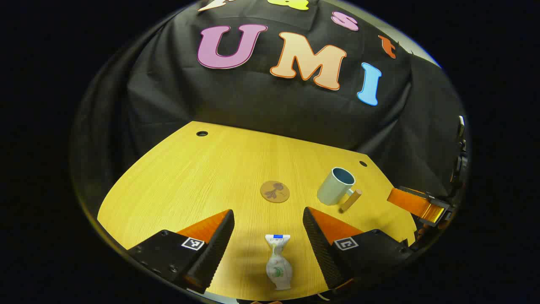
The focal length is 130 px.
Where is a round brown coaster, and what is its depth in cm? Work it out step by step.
Location: (274, 191)
Edges: (260, 191), (290, 191)
Span in the image = 290 − 260 = 30 px
True span ≈ 8.0 cm
Distance from the camera = focal length × true span / span in the image = 130 × 8.0 / 30 = 34.7 cm
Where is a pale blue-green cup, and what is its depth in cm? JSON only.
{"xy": [336, 185], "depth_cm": 28.5}
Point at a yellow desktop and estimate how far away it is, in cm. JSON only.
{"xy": [202, 177], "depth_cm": 32.6}
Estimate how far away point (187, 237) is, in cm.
6.5
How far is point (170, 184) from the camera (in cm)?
27.0
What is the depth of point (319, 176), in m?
0.443
